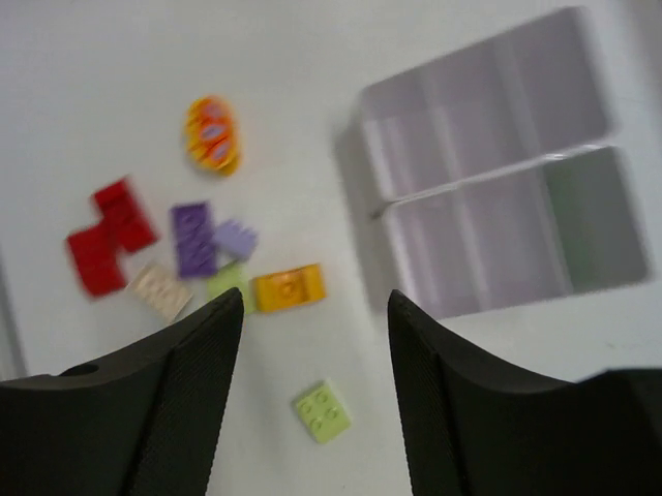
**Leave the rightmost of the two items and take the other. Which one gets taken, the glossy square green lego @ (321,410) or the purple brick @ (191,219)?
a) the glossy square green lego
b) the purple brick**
b)

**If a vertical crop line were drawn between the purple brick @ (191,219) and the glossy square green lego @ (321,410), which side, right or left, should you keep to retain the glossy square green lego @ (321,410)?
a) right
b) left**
a)

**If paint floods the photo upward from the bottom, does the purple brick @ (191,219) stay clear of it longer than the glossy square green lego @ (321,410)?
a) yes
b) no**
a)

